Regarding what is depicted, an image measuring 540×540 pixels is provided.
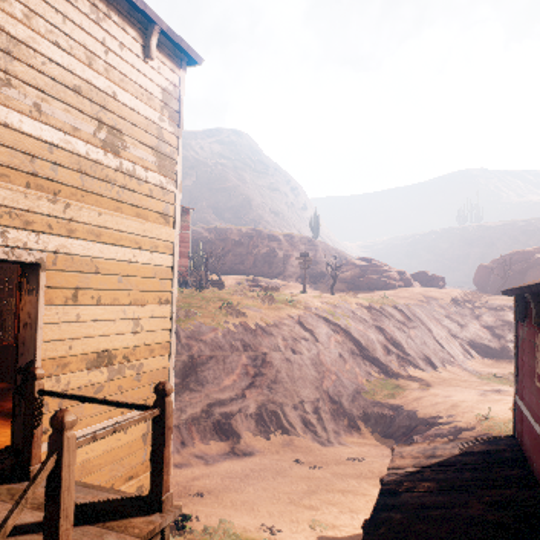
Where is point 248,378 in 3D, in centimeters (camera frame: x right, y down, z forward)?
(-116, 554, 2487)

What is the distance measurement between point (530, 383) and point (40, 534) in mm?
7752

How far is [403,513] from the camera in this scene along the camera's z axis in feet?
23.4

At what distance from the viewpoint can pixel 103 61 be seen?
21.7 ft

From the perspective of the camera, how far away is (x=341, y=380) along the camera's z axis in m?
27.7

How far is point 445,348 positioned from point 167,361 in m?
32.0

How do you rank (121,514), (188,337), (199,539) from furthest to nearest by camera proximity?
(188,337) > (199,539) > (121,514)

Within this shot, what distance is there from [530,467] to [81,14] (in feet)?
31.3

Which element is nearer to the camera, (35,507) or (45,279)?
(35,507)

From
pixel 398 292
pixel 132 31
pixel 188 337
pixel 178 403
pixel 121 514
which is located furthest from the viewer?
pixel 398 292

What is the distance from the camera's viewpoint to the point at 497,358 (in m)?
39.7

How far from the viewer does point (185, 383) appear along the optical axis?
2313 centimetres

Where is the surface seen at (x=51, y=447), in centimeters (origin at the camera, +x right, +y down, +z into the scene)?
(-153, 124, 331)

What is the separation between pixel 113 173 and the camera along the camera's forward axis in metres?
6.85

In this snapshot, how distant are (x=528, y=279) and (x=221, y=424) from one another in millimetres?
41890

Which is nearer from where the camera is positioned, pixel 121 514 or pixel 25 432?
pixel 121 514

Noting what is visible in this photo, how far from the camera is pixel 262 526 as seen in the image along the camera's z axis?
14461 millimetres

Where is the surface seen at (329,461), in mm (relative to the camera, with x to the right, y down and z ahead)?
(2444, 8057, 20774)

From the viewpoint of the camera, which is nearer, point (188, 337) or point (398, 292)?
point (188, 337)

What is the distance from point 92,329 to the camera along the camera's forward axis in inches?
253

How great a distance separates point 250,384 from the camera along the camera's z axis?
24.7 m

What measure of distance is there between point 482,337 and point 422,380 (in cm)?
1547

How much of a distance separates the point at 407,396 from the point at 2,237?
24.8 m
